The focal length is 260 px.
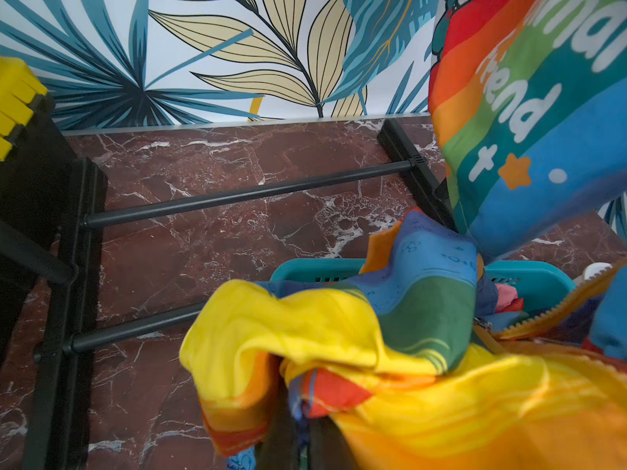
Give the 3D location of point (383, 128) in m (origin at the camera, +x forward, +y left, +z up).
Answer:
(0.554, -0.143, 0.208)

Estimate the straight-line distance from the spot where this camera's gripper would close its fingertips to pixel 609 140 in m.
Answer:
0.15

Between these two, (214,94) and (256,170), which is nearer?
(256,170)

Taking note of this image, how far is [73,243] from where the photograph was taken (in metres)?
0.32

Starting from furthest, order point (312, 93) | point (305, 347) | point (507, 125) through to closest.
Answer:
point (312, 93), point (507, 125), point (305, 347)

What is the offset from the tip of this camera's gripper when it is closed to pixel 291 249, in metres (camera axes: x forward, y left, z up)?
(0.315, 0.031, 0.029)

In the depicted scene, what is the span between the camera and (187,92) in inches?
19.45

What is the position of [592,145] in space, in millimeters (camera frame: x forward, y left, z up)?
(113, -114, 34)

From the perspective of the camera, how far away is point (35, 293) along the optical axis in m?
0.32

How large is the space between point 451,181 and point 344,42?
446 mm

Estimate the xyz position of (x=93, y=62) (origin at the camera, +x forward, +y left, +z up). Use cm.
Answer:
(41.8, 36.4, 26.8)

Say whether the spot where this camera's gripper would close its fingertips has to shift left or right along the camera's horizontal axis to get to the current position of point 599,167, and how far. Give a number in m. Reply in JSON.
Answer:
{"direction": "right", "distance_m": 0.122}

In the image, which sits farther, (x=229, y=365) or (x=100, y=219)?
(x=100, y=219)

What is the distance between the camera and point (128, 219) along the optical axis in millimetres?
365

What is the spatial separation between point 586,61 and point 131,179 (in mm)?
528

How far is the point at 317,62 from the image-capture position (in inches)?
20.37

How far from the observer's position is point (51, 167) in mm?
344

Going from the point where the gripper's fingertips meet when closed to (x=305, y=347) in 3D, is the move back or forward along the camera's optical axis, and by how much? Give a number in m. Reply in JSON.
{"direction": "back", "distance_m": 0.021}

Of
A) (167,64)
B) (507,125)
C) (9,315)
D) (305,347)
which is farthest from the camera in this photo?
(167,64)

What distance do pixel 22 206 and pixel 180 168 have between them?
211 millimetres

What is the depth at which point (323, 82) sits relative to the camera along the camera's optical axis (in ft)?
1.81

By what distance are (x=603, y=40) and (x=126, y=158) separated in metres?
0.57

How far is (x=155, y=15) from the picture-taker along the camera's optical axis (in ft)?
1.30

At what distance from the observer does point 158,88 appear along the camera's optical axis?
47.6 centimetres

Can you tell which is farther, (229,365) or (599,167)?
(599,167)

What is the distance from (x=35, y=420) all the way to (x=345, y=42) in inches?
25.85

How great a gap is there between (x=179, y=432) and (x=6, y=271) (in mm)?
256
